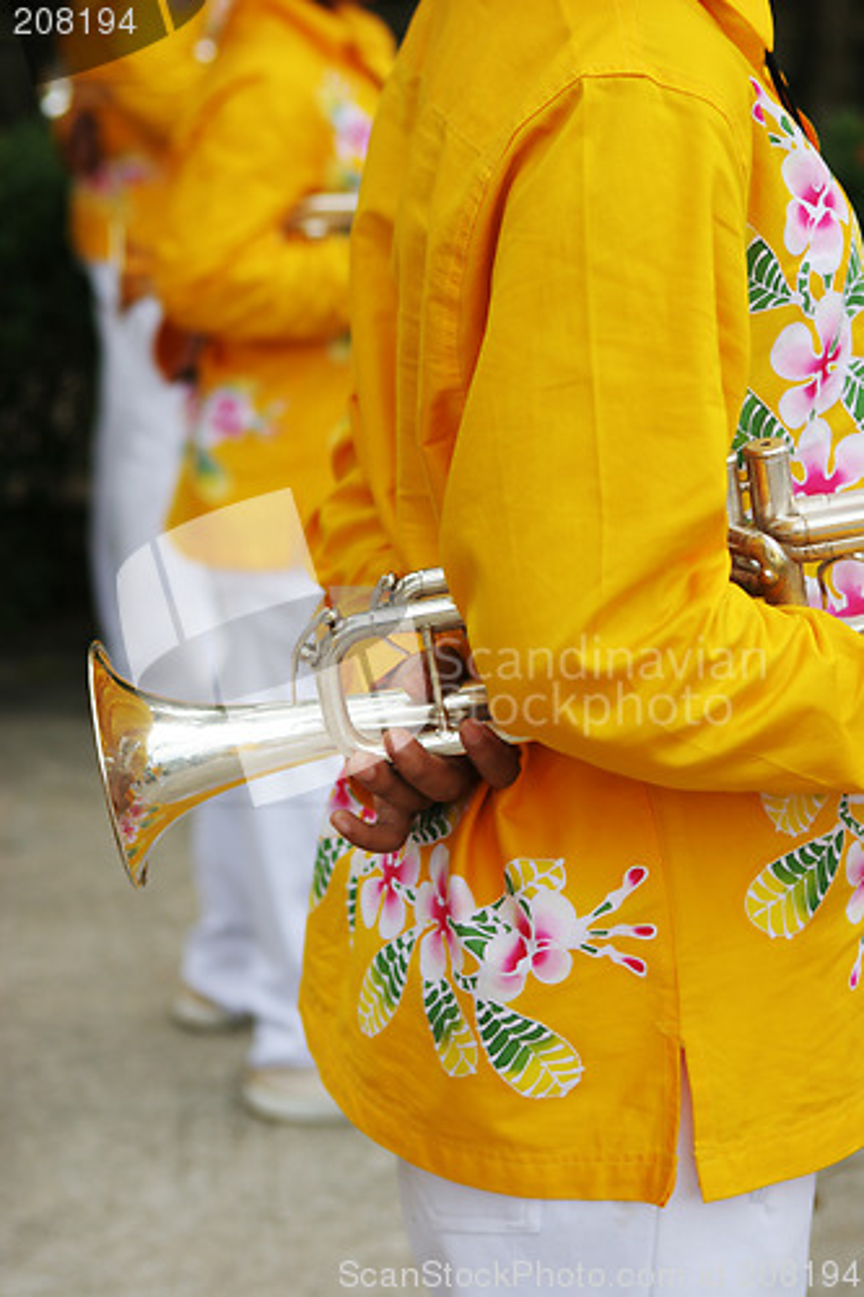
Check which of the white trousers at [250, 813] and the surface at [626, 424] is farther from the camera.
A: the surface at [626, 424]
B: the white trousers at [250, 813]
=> B
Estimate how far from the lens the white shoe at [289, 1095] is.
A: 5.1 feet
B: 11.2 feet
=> B
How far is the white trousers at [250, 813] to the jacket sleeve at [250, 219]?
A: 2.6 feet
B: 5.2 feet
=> A
